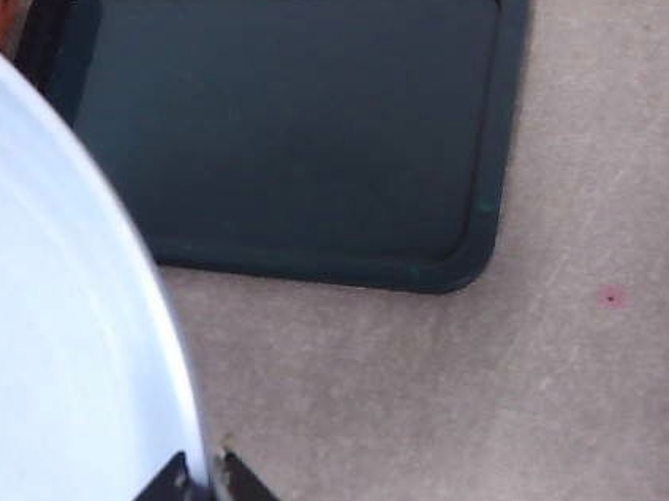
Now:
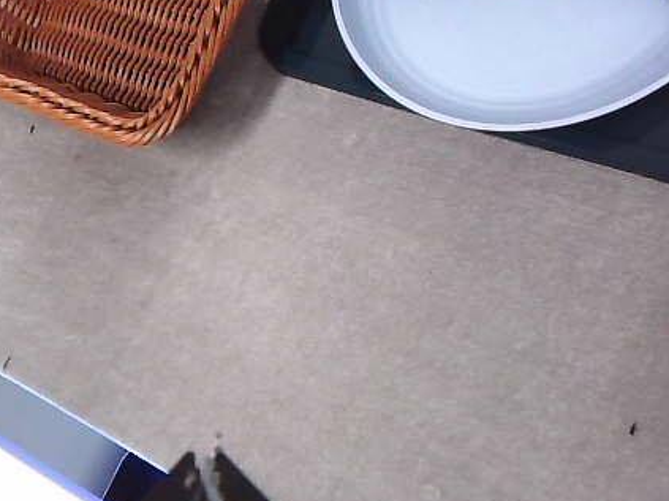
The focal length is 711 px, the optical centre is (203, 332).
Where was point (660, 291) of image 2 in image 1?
[420, 405]
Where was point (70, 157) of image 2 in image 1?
out of view
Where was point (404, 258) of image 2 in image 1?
hidden
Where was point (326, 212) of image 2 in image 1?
hidden
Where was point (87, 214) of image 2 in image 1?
out of view
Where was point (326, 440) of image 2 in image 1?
out of view
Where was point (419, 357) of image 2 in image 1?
out of view
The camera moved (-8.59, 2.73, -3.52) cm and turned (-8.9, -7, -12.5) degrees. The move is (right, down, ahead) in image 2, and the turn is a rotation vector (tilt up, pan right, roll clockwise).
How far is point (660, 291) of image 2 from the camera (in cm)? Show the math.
Same point in image 1: (420, 405)
Lens distortion: small
With the camera's turn undone = (420, 405) rotated by (8.9, 7, 12.5) degrees = (506, 352)
Parallax in x = 506 − 660 = -154 px
Pixels from centre = 506 − 203 = 303 px
Depth = (focal length × move right − pixels from centre × move ahead) ÷ parallax = (711 × (-8.59) − 303 × (-3.52)) ÷ (-154) = (-6107.49 − (-1066.56)) ÷ (-154) = -5040.93 ÷ (-154) = 32.7 cm
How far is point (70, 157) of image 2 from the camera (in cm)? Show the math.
Same point in image 1: out of view, so can't triangulate
Estimated depth ≈ 46.8 cm
